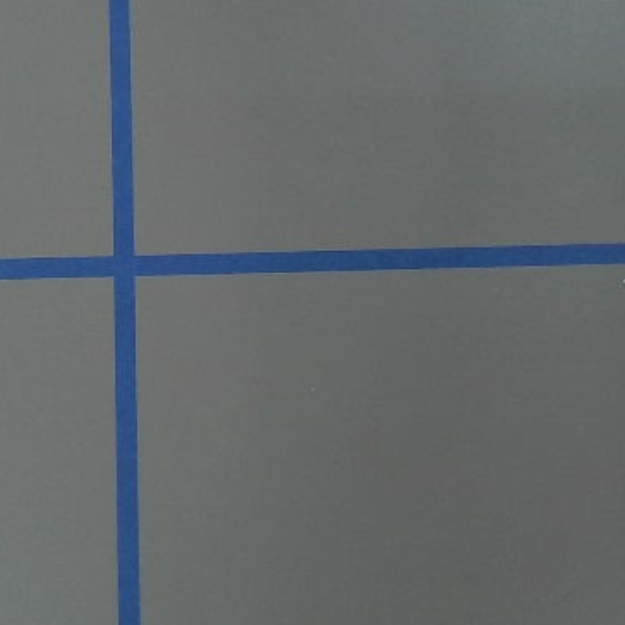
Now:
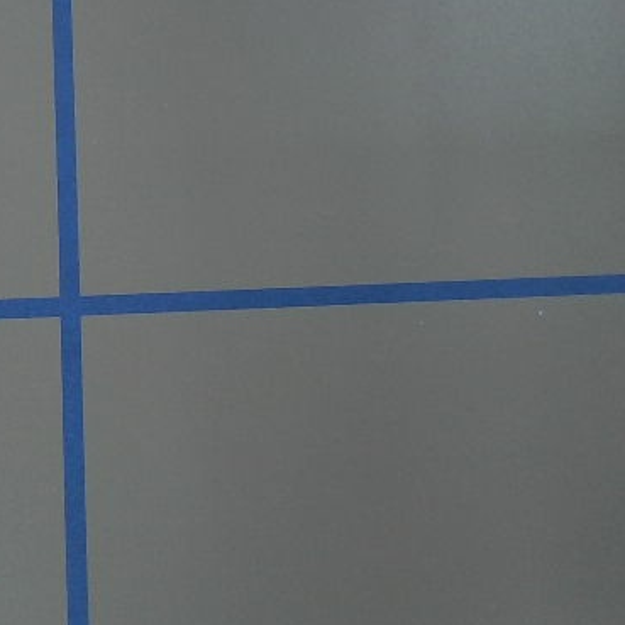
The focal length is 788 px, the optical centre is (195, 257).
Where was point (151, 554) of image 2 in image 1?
[206, 525]
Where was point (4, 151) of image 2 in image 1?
[56, 102]
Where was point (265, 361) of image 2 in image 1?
[327, 327]
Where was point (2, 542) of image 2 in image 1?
[52, 508]
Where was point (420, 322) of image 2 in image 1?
[495, 289]
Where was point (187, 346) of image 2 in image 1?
[246, 310]
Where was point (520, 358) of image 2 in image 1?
[601, 329]
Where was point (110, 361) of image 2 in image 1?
[166, 324]
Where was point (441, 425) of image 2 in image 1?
[514, 399]
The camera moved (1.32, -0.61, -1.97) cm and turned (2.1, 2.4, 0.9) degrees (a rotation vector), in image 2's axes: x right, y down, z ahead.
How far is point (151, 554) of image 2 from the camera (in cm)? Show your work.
Match in image 1: (206, 525)
Lens distortion: small
With the camera's turn undone = (206, 525) rotated by (-2.1, -2.4, -0.9) degrees = (177, 558)
Disparity in x = 177 − 151 = 26 px
Pixels from centre = 177 − 195 = -18 px
Depth = (focal length × move right − pixels from centre × move ahead) / disparity = (788 × 1.32 − (-18) × (-1.97)) / 26 = (1040.16 − 35.46) / 26 = 1004.7 / 26 = 38.6 cm
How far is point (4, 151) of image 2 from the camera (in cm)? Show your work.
Match in image 1: (56, 102)
Lens distortion: small
With the camera's turn undone = (56, 102) rotated by (-2.1, -2.4, -0.9) degrees = (21, 133)
Disparity in y = 133 − 151 = -18 px
Pixels from centre = 133 − 257 = -124 px
Depth = (focal length × move down − pixels from centre × move ahead) / disparity = (788 × (-0.61) − (-124) × (-1.97)) / (-18) = (-480.68 − 244.28) / (-18) = -724.96 / (-18) = 40.3 cm
